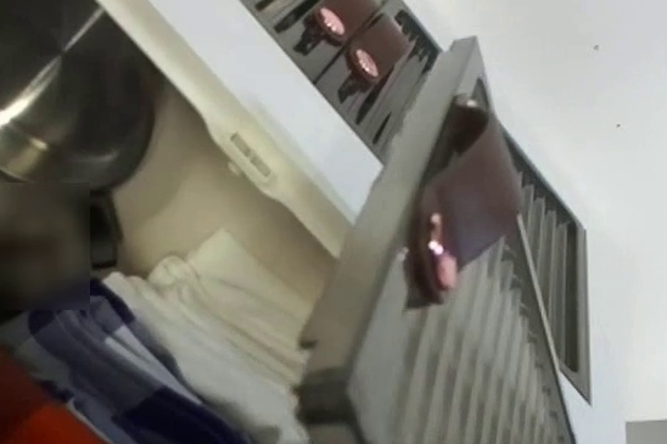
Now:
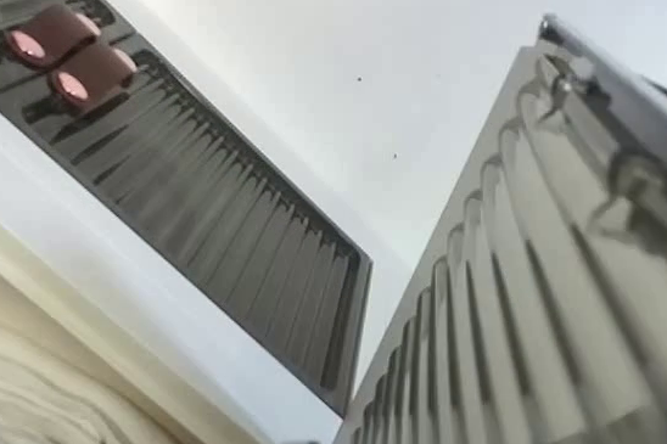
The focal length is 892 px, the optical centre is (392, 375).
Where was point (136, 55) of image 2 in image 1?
[398, 18]
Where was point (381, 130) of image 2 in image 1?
[606, 97]
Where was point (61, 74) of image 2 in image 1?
[357, 51]
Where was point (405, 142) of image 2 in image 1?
[628, 111]
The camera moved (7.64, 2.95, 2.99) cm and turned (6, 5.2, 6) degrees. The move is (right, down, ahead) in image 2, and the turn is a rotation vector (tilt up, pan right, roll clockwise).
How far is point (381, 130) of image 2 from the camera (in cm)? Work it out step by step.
Match in image 1: (606, 97)
Lens distortion: small
With the camera's turn undone = (606, 97) rotated by (-6, -5.2, -6) degrees = (493, 184)
Disparity in x = 493 - 381 = 112 px
Pixels from centre = 493 - 392 = 101 px
Depth = (focal length * move right - pixels from centre * move ahead) / disparity = (892 * 7.64 - 101 * 2.99) / 112 = (6814.88 - 301.99) / 112 = 6512.89 / 112 = 58.2 cm
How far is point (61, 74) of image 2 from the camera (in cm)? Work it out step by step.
Match in image 1: (357, 51)
Lens distortion: small
With the camera's turn undone = (357, 51) rotated by (-6, -5.2, -6) degrees = (250, 160)
Disparity in x = 250 - 61 = 189 px
Pixels from centre = 250 - 392 = -142 px
Depth = (focal length * move right - pixels from centre * move ahead) / disparity = (892 * 7.64 - (-142) * 2.99) / 189 = (6814.88 - (-424.58)) / 189 = 7239.46 / 189 = 38.3 cm
